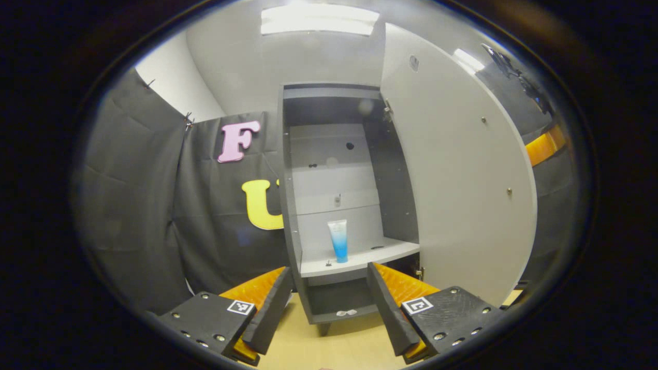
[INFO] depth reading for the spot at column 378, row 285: 9.6 cm
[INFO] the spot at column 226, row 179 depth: 92.8 cm
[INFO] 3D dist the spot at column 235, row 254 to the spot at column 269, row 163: 70.6 cm
